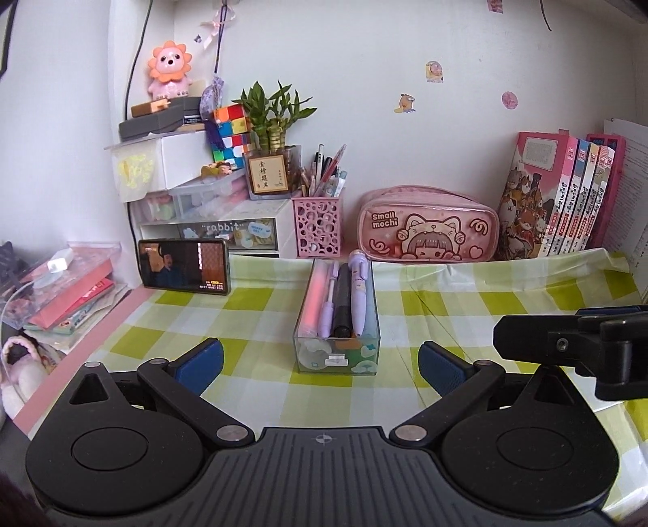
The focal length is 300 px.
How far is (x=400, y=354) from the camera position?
0.28 m

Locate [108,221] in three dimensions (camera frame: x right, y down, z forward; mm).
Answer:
(-486, -119, 553)

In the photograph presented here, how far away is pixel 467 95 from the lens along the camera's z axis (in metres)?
0.40

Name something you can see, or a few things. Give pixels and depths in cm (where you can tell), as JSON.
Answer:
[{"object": "rigid pink perforated pen holder", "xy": [318, 227], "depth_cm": 47.3}, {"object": "clear tray", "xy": [375, 324]}, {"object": "soft pink pencil case", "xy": [429, 227], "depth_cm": 42.3}, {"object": "green-and-white checked cloth", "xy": [466, 308], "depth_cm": 34.5}, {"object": "pens", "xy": [344, 300], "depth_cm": 28.6}, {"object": "wall stand glossy-spined books", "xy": [567, 203], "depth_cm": 29.8}]

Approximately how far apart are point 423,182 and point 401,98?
0.484ft

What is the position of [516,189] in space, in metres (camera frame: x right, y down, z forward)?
(0.319, -0.141, 0.414)

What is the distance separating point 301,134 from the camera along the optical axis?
47.1 centimetres

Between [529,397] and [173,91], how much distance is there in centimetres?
53.8

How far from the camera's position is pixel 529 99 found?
375mm

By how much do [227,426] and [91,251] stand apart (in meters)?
0.72

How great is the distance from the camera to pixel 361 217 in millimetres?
434

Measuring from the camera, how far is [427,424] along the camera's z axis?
62 mm

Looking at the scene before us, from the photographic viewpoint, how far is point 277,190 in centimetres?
45.0

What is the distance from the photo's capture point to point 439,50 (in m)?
0.37

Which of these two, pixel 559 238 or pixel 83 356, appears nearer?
pixel 83 356

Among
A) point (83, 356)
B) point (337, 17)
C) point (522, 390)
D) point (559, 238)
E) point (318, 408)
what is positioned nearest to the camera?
point (522, 390)

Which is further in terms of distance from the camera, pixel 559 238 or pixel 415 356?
pixel 559 238

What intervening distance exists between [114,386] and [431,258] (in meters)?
0.44
